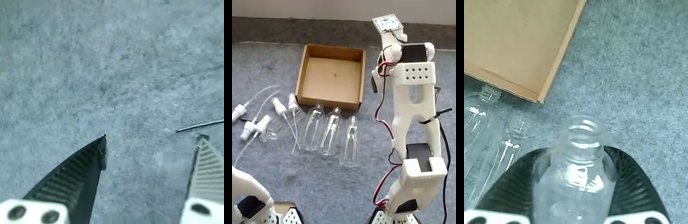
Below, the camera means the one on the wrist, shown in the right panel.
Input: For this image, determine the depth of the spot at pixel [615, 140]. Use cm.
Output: 25 cm
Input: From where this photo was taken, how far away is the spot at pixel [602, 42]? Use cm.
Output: 23 cm
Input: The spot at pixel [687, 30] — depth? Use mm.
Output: 229 mm
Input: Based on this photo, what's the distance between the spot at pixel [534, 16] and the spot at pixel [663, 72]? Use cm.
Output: 15 cm
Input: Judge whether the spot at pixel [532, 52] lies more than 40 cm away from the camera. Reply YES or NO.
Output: NO
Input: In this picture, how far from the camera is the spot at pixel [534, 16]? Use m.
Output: 0.23 m
